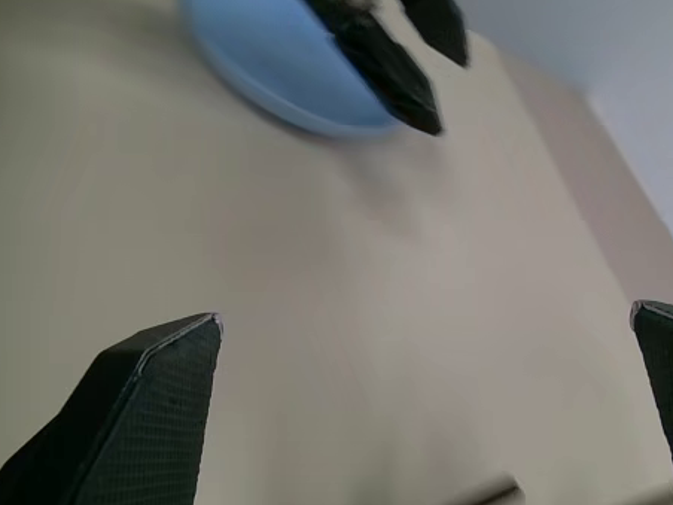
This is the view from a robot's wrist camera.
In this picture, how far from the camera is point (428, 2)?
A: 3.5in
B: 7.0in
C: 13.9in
C
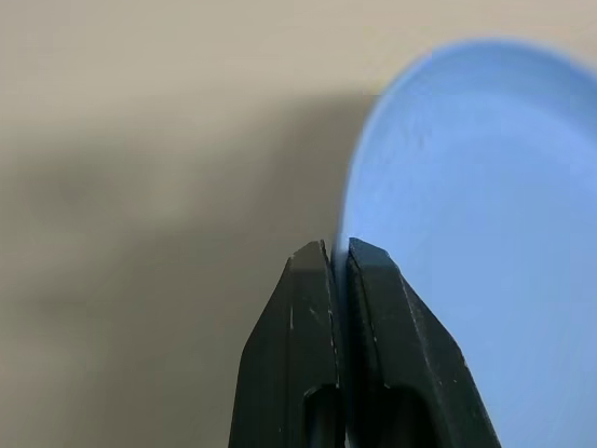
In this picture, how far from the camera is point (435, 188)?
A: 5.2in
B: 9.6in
A
